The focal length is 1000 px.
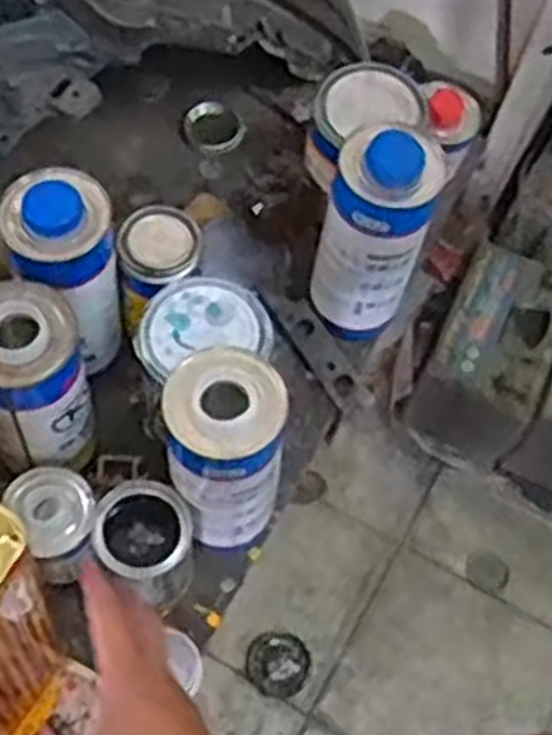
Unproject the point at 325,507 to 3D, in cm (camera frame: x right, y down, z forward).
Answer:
(7.8, 22.2, 159.1)

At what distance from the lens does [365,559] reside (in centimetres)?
156.2

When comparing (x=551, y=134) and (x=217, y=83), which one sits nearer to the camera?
(x=217, y=83)

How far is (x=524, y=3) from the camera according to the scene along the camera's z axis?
1.703 meters

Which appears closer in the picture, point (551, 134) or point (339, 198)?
point (339, 198)

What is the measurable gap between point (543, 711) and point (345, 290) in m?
0.885

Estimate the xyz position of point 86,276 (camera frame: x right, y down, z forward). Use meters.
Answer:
(-0.146, -0.070, 0.762)

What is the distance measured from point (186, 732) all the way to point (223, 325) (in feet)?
1.130

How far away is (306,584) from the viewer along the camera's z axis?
1.525m

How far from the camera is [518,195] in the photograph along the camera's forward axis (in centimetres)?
172.7

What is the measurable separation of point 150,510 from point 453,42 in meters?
1.300

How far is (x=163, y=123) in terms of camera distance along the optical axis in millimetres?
1029

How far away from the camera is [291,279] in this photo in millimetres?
945

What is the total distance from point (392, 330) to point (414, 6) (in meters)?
0.576

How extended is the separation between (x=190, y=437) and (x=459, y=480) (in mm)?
1103

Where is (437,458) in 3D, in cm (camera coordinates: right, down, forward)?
(26.7, 15.1, 168.6)

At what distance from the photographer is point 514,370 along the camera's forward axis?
151.6cm

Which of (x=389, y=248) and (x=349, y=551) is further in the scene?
(x=349, y=551)

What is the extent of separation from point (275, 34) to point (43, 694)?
65.8 centimetres

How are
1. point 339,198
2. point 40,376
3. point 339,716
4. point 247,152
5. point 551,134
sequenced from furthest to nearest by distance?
1. point 551,134
2. point 339,716
3. point 247,152
4. point 339,198
5. point 40,376

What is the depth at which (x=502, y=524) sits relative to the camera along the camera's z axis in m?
1.674

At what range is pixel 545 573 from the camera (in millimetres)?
1639

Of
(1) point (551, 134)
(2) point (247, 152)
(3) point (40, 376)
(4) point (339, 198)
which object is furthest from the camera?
(1) point (551, 134)
